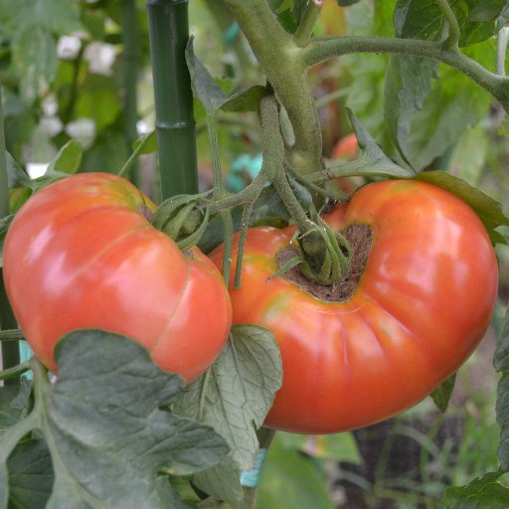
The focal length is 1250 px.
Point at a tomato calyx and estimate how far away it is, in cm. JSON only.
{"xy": [345, 281], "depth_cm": 44.2}
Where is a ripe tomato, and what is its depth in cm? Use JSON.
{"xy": [381, 313], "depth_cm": 42.6}
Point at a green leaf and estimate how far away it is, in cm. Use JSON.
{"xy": [234, 403], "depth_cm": 41.7}
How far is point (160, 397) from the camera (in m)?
0.363
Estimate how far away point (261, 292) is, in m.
0.426
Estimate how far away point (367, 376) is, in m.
0.419
